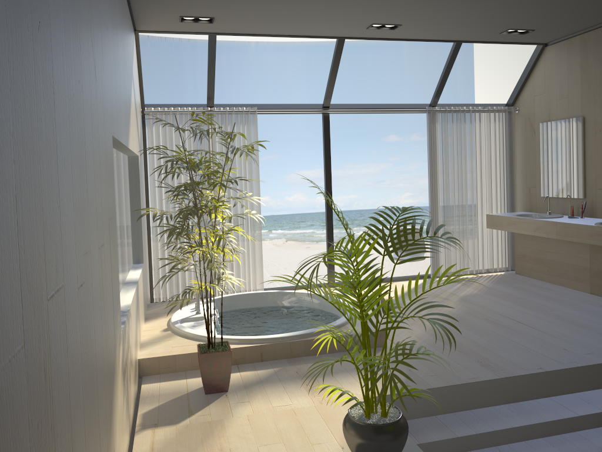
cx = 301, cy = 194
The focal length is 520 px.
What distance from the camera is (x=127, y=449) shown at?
8.53 feet

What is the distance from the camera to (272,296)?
5.30 m

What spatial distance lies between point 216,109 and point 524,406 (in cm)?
407

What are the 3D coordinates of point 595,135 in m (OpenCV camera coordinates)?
(3.05, -0.61, 5.40)

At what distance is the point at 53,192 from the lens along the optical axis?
120cm

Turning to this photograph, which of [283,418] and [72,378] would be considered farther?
[283,418]

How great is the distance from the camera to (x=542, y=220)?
5458mm

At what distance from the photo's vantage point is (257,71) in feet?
53.1

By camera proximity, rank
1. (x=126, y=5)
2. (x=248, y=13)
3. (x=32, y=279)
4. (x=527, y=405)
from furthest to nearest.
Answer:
(x=248, y=13)
(x=126, y=5)
(x=527, y=405)
(x=32, y=279)

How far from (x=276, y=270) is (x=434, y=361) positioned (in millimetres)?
13006

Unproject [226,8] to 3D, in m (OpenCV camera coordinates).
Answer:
(-0.63, -1.56, 4.38)

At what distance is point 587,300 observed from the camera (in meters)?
5.14

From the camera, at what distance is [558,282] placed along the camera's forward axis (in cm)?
582

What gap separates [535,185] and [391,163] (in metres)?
10.3

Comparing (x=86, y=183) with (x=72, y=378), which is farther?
(x=86, y=183)

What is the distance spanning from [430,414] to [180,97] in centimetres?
1376

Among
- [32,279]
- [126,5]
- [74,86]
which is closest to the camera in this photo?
[32,279]

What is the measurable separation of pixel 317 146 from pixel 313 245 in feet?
10.3

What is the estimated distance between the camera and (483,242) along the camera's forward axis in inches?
256

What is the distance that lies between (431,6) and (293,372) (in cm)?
323

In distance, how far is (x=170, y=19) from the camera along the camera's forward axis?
461 cm

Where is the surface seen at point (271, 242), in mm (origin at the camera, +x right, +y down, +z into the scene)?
(-937, 1495, 16421)

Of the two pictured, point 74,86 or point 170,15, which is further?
point 170,15
